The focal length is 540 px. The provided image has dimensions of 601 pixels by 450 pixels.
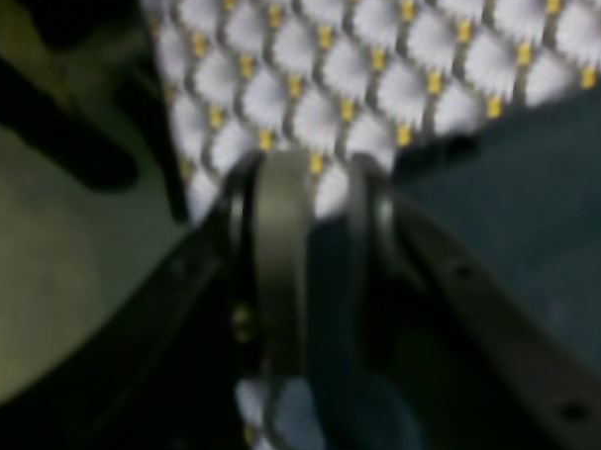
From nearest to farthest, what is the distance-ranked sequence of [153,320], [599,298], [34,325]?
[153,320] < [599,298] < [34,325]

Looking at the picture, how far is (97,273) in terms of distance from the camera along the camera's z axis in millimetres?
1093

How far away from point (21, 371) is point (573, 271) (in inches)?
44.09

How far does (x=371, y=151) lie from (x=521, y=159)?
2.41 inches

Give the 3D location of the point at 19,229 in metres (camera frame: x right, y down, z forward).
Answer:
(-0.581, 0.010, 1.151)

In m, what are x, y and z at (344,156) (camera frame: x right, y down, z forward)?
(0.019, -0.030, 0.235)

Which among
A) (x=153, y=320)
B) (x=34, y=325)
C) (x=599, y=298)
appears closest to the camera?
(x=153, y=320)

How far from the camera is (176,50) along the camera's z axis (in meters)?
0.265

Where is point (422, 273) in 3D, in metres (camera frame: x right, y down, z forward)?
(0.018, 0.007, 0.081)

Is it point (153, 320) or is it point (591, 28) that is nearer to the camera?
point (153, 320)

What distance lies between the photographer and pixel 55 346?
1077mm

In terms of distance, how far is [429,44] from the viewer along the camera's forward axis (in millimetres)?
238

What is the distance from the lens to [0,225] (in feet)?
3.814

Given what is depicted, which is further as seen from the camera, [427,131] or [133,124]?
[133,124]

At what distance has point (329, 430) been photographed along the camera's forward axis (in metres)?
0.211

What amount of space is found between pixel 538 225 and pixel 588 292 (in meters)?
0.031

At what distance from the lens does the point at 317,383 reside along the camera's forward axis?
0.215m

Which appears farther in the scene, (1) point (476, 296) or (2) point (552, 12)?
(2) point (552, 12)

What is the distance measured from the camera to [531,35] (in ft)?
0.753

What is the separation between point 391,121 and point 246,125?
66mm

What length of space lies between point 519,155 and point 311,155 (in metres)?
0.087

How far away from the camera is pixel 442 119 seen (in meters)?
0.230
